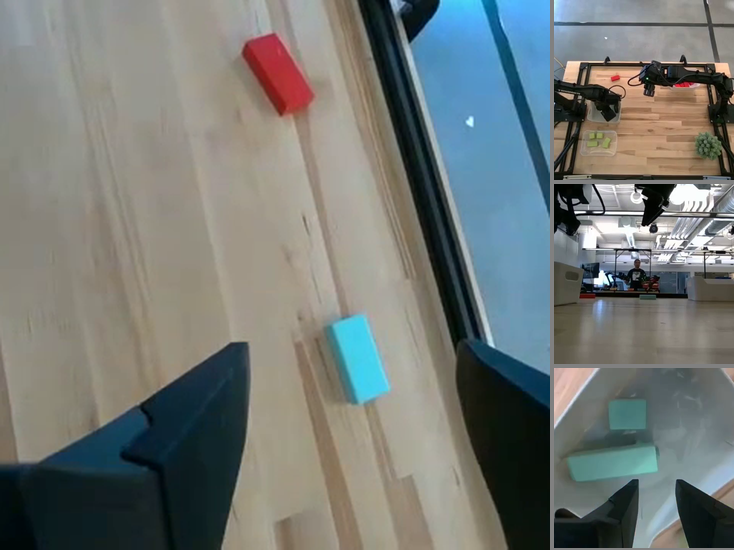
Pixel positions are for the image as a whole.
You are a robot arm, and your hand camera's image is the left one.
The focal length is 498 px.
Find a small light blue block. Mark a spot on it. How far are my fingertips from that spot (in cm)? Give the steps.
Where the fingertips would meet: at (360, 359), depth ≈ 10.9 cm
Small light blue block: at (358, 359), depth ≈ 36.2 cm
Ahead = object depth - fingertip depth = 36.2 - 10.9 = 25.3 cm
Right of the fingertips ≈ 2.3 cm
Down from the fingertips ≈ 4.3 cm
Total distance = √(ahead² + right² + down²) = √(25.3² + 2.3² + 4.3²) = 25.8 cm
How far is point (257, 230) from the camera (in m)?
0.368
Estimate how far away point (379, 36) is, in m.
0.443
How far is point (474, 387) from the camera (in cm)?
9.4
